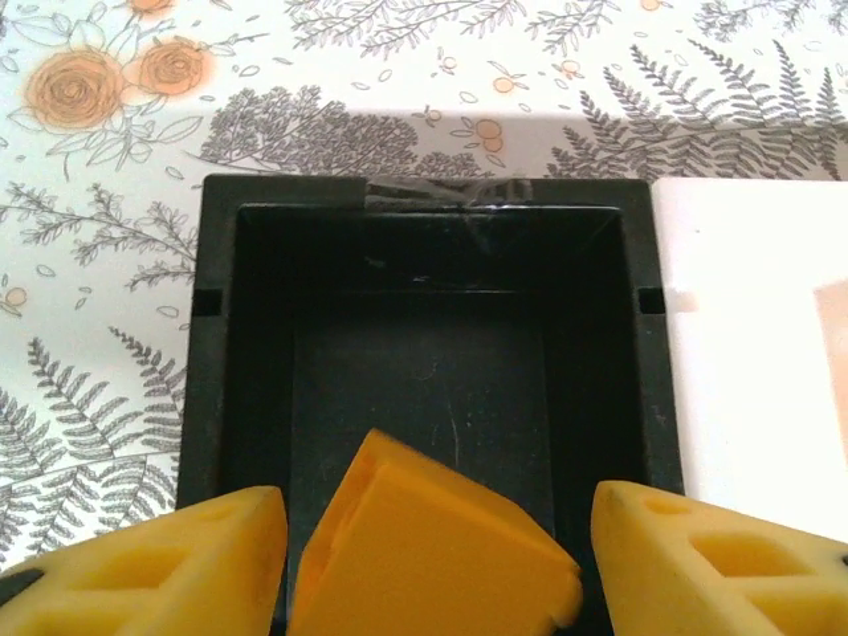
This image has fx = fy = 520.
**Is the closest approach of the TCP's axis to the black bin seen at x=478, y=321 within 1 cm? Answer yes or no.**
No.

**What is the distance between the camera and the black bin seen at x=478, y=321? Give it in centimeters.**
20.7 cm.

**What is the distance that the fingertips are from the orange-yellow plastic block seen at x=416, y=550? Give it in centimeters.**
0.8 cm.

